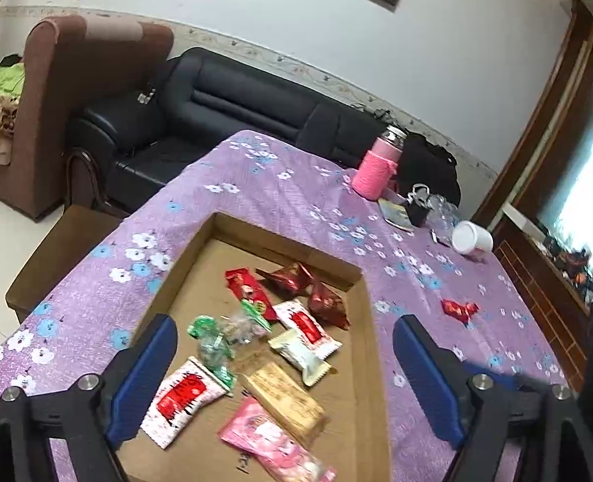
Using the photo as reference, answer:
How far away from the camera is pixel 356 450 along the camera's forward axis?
22.0 cm

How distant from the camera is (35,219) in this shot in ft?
3.488

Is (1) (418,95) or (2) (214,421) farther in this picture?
(1) (418,95)

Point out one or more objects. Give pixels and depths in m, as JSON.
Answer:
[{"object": "pink bottle", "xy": [376, 170], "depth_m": 0.705}, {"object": "brown armchair", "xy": [89, 97], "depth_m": 1.021}, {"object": "shallow cardboard tray", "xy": [289, 247], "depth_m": 0.376}, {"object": "pink packet", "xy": [279, 451], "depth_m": 0.177}, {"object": "tipped white cup", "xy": [472, 238], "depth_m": 0.700}, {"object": "black sofa", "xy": [239, 107], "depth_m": 1.476}]

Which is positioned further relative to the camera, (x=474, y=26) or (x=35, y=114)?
(x=474, y=26)

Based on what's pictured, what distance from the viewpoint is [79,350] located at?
7.05 inches

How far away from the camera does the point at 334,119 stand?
1.533 metres

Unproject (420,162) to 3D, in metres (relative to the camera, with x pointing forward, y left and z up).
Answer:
(1.637, -0.720, 0.451)

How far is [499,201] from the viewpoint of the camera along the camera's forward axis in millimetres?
1635

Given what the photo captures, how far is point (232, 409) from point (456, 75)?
2.059m

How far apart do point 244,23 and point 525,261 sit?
78.80 inches

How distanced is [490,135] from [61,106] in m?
2.436

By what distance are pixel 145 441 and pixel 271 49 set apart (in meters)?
1.868

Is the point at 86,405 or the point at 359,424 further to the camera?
the point at 359,424

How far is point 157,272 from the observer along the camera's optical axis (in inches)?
11.07

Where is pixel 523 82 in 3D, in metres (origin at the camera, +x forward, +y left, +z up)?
(1.473, -1.581, 1.069)

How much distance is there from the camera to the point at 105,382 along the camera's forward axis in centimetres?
6.6

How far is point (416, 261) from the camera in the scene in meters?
0.559
